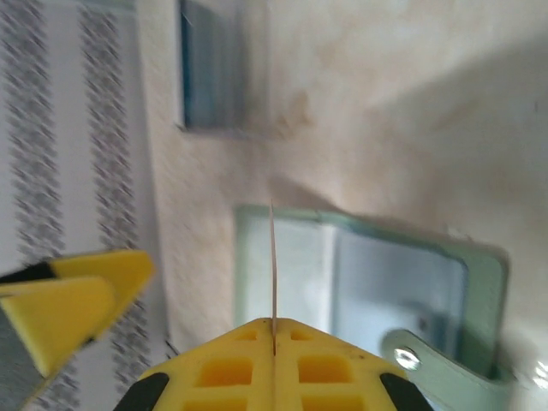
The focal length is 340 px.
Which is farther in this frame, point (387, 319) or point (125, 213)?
point (125, 213)

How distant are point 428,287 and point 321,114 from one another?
4.44 inches

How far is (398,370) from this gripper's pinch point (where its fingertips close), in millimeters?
37

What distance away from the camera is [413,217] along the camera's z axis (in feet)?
0.493

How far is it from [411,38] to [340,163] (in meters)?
0.070

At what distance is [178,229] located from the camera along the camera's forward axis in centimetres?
53.0

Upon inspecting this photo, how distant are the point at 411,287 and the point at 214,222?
266 millimetres

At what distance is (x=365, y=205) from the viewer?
17.6 centimetres

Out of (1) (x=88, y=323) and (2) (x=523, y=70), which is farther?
(1) (x=88, y=323)

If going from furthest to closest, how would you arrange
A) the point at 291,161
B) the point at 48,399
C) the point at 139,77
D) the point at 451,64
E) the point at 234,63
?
the point at 139,77
the point at 48,399
the point at 234,63
the point at 291,161
the point at 451,64

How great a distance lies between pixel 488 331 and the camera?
0.122 meters

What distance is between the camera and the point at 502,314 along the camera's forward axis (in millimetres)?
120

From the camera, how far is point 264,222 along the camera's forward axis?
0.276 meters

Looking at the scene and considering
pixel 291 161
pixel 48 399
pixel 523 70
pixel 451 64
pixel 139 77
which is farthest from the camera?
pixel 139 77

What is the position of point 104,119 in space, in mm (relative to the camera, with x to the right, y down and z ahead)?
(-354, -187, 695)

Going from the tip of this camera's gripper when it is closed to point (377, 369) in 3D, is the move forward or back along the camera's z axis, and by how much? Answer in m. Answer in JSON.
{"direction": "back", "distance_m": 0.029}

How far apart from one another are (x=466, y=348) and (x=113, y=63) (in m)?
0.806

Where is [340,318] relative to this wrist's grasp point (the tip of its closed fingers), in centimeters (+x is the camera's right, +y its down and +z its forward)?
(3.8, 2.8, 10.1)

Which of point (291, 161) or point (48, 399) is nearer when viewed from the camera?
point (291, 161)

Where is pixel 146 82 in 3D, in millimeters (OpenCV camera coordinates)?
(-248, -247, 653)

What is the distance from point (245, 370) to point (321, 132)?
15.7 centimetres

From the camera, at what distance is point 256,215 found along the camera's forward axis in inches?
11.22

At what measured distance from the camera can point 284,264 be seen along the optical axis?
0.801 ft

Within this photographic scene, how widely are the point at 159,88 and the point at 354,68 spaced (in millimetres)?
473

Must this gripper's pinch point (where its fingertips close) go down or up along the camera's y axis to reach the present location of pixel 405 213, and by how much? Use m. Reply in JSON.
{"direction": "up", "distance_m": 0.033}

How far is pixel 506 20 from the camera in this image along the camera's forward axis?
0.111 metres

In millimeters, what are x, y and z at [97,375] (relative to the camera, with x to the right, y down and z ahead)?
(-342, 321, 643)
